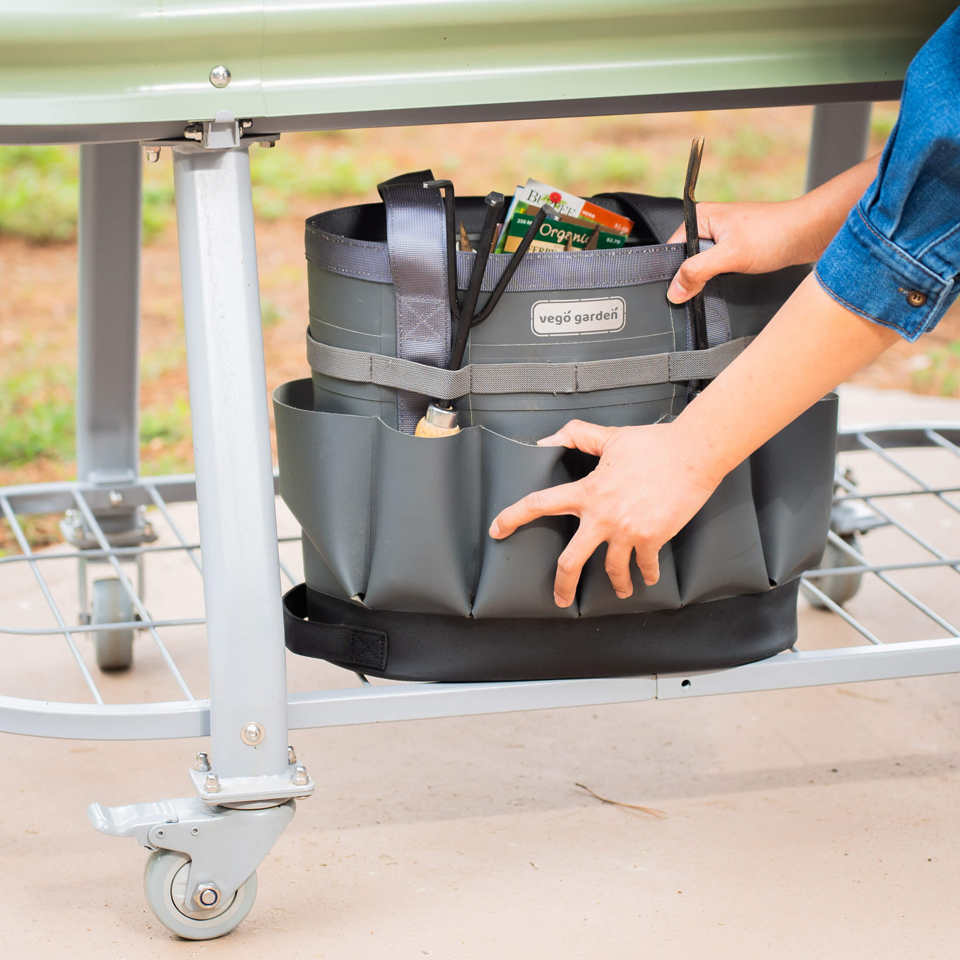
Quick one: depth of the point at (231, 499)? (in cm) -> about 127 cm
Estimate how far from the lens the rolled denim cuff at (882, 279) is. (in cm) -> about 118 cm
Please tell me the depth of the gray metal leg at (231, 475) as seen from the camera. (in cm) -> about 127 cm
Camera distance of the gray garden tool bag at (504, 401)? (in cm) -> about 133 cm
